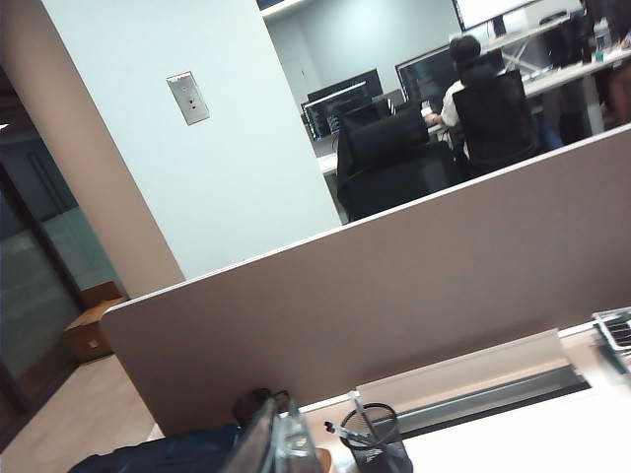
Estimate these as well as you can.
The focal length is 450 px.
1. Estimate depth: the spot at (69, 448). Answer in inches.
96.8 inches
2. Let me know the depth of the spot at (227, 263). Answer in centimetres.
223.3 centimetres
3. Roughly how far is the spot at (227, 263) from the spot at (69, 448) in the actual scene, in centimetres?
139.3 centimetres
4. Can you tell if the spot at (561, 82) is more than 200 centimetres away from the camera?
yes
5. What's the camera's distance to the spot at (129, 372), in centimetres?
86.3 centimetres
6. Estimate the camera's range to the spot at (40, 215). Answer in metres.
3.672 metres
